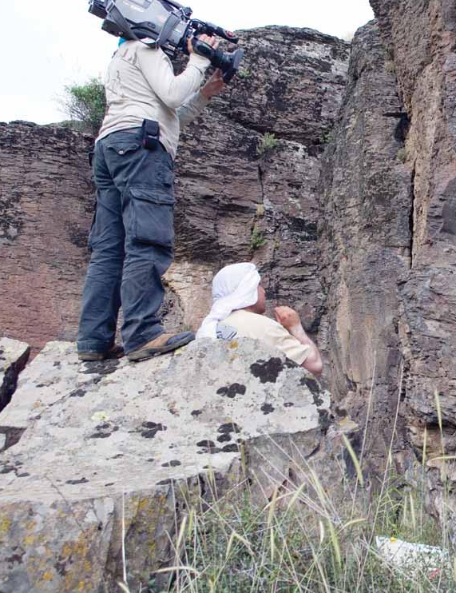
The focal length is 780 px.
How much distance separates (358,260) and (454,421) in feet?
6.86

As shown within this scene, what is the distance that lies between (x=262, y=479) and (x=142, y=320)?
1171 millimetres

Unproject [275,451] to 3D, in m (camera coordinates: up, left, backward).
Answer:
(-0.60, -0.18, -2.98)

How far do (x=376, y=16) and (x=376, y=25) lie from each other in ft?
0.63

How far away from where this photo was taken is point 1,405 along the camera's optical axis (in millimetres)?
3408

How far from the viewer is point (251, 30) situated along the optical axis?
7.65 meters

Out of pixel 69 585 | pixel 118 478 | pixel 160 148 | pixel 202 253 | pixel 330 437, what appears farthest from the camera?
pixel 202 253

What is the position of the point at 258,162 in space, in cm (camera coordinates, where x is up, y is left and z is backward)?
(125, -28, -733)

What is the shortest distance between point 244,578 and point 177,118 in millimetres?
2778

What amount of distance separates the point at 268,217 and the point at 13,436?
4.42m

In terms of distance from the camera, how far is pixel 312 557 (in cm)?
221

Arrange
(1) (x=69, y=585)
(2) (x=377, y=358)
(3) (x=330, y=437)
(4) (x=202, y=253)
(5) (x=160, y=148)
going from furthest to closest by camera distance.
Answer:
(4) (x=202, y=253)
(2) (x=377, y=358)
(5) (x=160, y=148)
(3) (x=330, y=437)
(1) (x=69, y=585)

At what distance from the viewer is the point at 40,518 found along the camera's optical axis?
87.1 inches

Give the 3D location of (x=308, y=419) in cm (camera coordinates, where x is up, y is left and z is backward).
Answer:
(-49, -32, -309)

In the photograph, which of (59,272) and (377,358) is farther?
(59,272)

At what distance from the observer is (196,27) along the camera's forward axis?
4303 millimetres

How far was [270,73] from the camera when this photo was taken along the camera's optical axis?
7.56 m

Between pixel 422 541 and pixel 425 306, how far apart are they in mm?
1735

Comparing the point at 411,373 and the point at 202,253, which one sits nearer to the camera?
the point at 411,373

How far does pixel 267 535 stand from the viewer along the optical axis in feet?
7.34

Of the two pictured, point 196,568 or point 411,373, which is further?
point 411,373

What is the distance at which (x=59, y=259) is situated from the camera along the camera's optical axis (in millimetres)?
7234

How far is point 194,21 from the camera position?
4.30 meters
